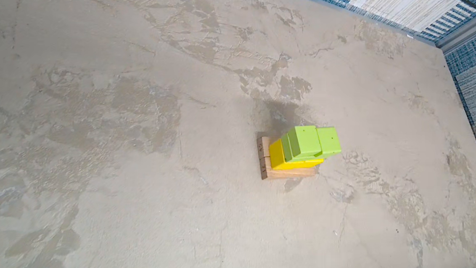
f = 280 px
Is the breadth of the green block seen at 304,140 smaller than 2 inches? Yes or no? yes
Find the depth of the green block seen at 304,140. 12.4 inches
